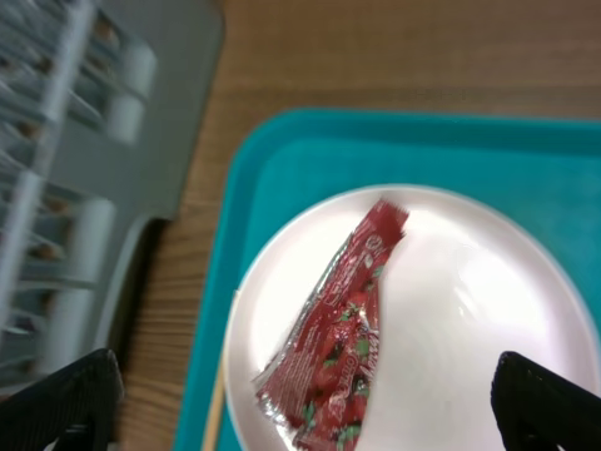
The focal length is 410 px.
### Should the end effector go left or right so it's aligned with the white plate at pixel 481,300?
right

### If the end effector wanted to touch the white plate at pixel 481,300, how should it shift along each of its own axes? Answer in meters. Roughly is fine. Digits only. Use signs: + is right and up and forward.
0.09, -0.05, 0.11

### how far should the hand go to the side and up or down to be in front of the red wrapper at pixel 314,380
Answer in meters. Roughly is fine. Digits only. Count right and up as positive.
0.01, -0.10

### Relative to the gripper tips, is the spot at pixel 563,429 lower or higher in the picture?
lower

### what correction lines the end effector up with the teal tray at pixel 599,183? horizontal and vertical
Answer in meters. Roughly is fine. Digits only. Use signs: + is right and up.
0.16, 0.00

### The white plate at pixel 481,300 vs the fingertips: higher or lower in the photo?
higher

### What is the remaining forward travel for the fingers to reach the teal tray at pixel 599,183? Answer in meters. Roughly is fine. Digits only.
0.13

